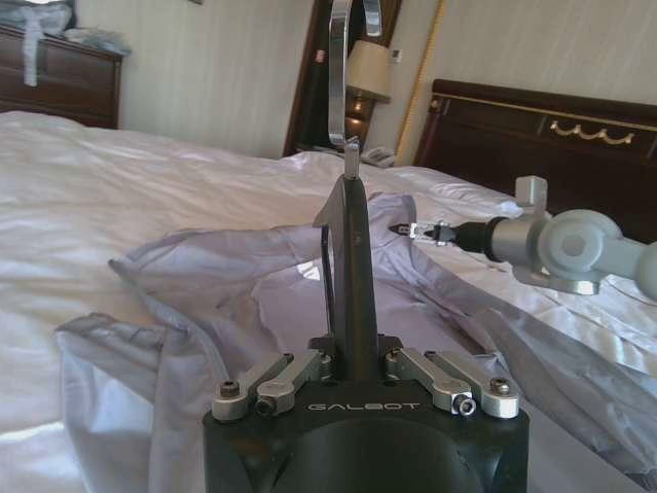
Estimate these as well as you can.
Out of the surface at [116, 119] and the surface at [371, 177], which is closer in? the surface at [371, 177]
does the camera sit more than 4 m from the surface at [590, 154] no
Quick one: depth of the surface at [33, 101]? 2.49 m
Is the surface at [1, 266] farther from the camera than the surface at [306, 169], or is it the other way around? the surface at [306, 169]
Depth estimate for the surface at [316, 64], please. 3.79 m
